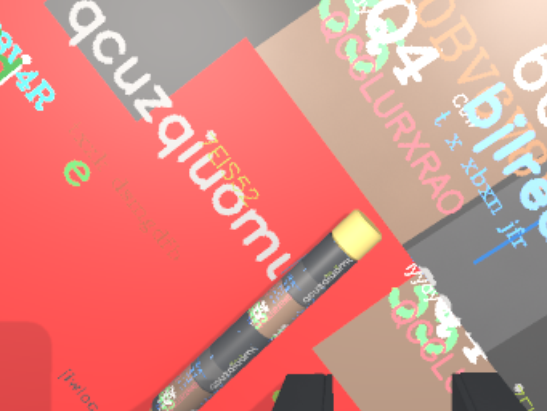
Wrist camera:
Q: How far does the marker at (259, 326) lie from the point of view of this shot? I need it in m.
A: 0.187 m
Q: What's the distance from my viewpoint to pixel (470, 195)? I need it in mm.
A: 181 mm
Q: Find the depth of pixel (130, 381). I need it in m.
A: 0.216 m
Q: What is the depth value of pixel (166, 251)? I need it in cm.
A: 20.3 cm
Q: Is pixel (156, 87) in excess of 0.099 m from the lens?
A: Yes
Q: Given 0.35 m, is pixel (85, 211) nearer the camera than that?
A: Yes
